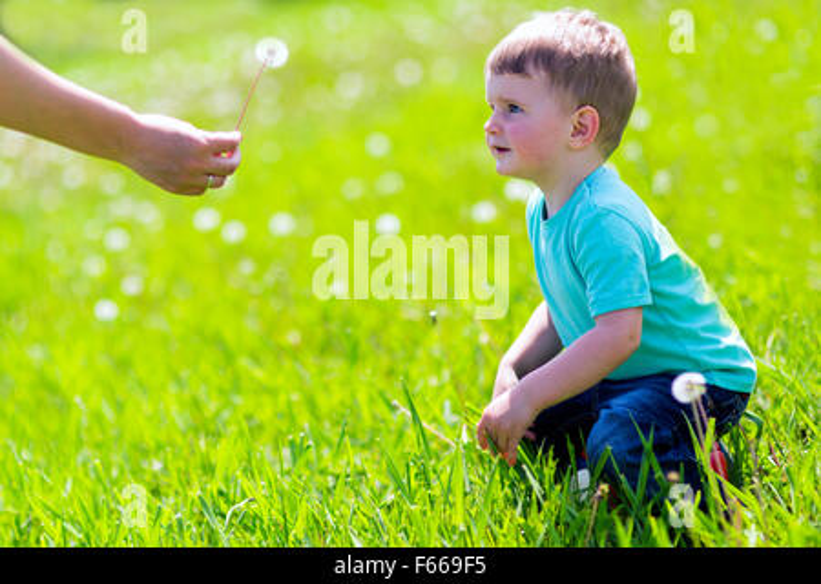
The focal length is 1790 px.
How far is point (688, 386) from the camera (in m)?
3.275
